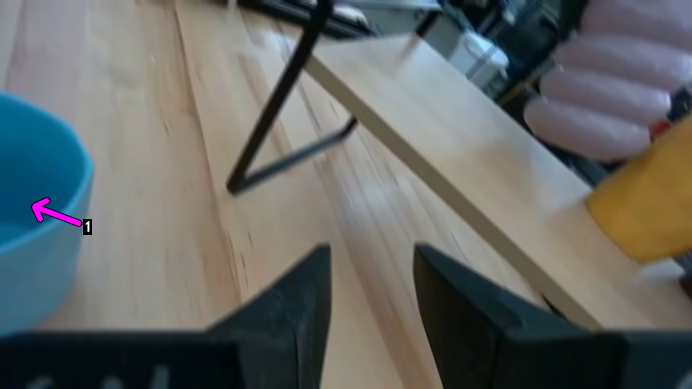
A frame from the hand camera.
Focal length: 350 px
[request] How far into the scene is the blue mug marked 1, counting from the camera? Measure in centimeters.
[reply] 19.5
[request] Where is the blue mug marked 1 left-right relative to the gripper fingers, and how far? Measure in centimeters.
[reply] 18.5 left
